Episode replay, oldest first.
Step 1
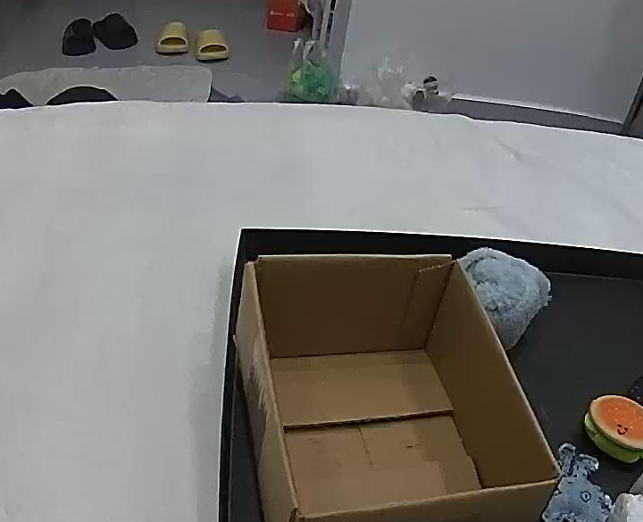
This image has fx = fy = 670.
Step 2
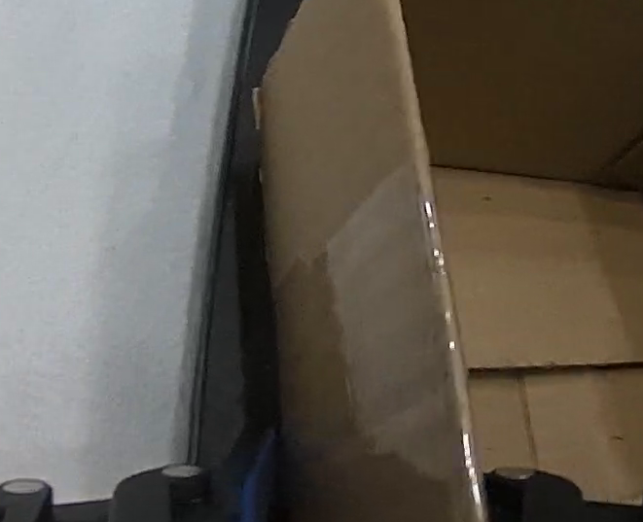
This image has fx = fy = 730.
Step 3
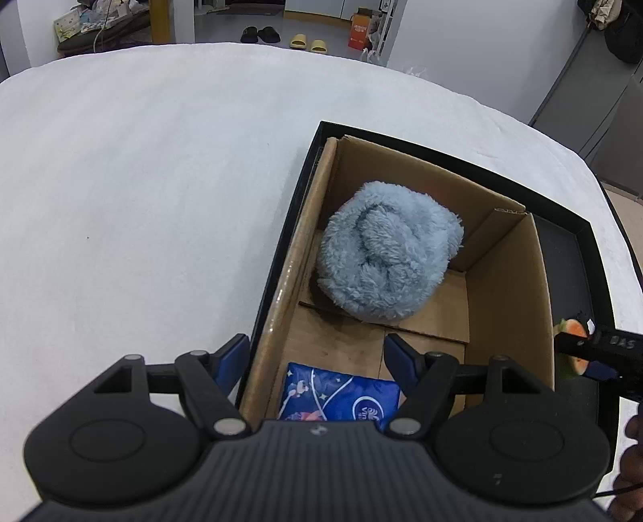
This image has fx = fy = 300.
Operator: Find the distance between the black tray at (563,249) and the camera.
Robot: The black tray at (563,249) sits about 29.5 cm away.
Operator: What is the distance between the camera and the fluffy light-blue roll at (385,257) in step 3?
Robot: The depth is 15.0 cm.
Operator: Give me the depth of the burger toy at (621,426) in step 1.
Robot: Roughly 43.5 cm from the viewpoint.
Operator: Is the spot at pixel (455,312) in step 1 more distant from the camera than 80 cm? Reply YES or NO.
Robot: NO
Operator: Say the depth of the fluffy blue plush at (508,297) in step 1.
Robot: Looks like 47.5 cm.
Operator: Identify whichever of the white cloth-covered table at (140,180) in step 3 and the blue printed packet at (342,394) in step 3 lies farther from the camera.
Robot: That would be the white cloth-covered table.
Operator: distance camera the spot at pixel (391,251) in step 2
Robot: It's roughly 11.5 cm from the lens.
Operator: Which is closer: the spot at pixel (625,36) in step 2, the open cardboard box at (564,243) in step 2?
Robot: That would be the spot at pixel (625,36) in step 2.
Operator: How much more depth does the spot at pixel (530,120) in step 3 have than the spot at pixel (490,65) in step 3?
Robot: Something like 18.5 cm.
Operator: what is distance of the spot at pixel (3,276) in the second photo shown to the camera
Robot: Close to 18.1 cm.
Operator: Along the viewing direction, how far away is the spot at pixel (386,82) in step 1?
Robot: It's 164.3 cm away.
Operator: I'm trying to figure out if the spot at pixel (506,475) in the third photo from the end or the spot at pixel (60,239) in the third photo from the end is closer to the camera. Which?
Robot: The spot at pixel (506,475) in the third photo from the end, by the look of it.
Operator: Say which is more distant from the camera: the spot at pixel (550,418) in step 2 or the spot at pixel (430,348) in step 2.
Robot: The spot at pixel (550,418) in step 2 lies farther out.
